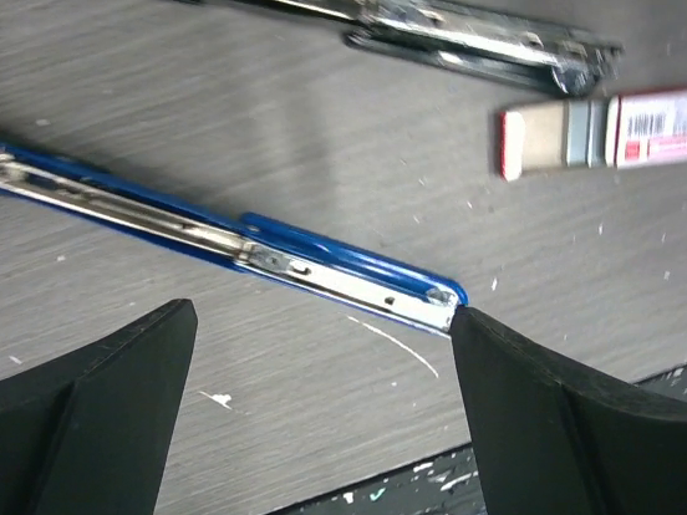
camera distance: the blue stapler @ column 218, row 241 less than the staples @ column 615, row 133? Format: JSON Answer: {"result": true}
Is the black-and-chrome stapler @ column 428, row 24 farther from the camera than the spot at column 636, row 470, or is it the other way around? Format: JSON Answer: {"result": "black-and-chrome stapler @ column 428, row 24"}
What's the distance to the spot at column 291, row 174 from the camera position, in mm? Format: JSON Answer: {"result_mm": 275}
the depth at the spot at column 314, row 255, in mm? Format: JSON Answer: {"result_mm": 272}
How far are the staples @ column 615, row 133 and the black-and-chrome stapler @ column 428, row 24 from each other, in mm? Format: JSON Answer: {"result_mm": 139}
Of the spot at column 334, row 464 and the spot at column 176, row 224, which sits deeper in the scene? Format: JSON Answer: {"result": "spot at column 334, row 464"}
